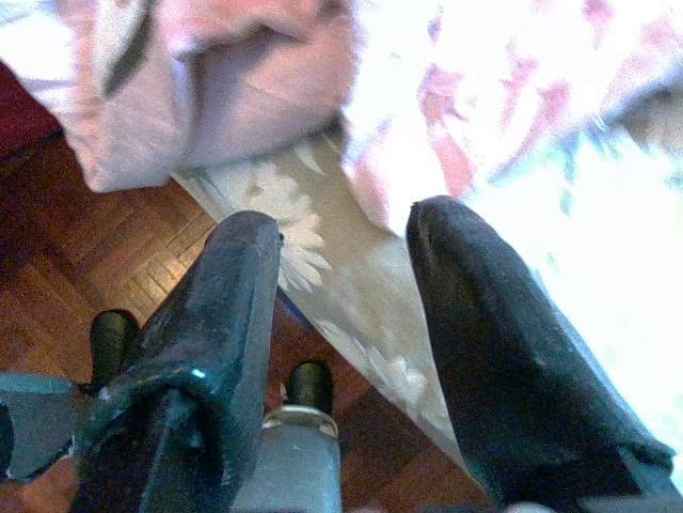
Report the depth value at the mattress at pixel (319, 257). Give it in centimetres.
27.0
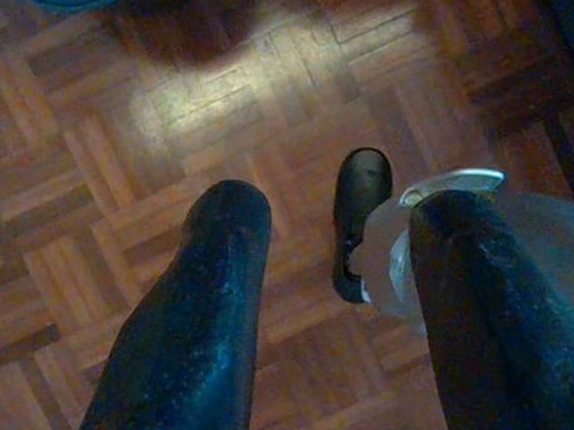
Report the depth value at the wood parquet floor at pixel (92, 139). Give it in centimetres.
65.3
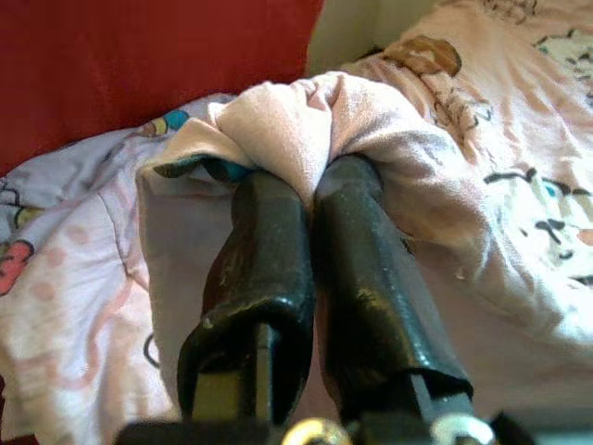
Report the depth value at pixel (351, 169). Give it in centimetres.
8.4
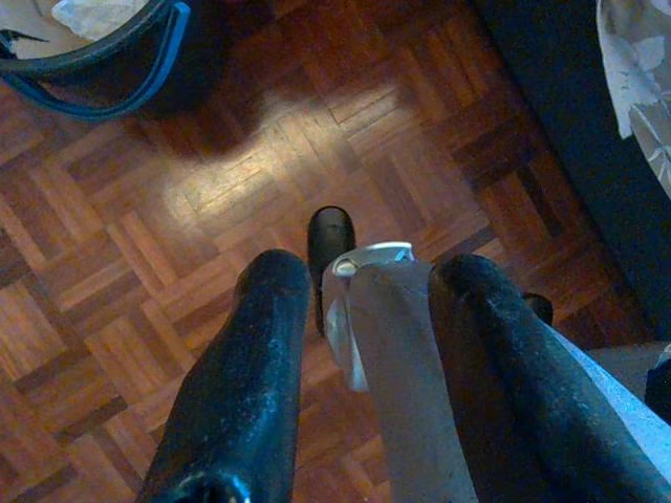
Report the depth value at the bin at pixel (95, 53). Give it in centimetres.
33.0
